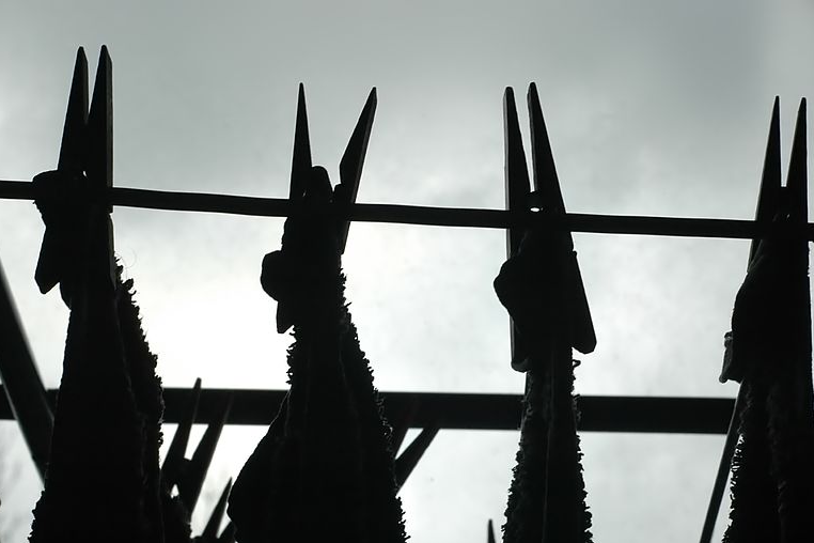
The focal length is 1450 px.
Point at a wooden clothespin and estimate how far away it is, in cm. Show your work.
Position in the image: (538, 246)
Edge pixels: (528, 368), (530, 83)
Size in pixels = √((530 - 528)² + (368 - 83)²) = 285 px
Physical size ≈ 7.5 cm
Depth = focal length · physical size / size in pixels = 1450 · 7.5 / 285 = 38.2 cm
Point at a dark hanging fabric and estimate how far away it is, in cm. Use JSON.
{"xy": [322, 453], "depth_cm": 36.2}
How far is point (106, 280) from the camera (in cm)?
36.6
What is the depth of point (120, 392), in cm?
36.0
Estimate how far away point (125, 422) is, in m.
0.36
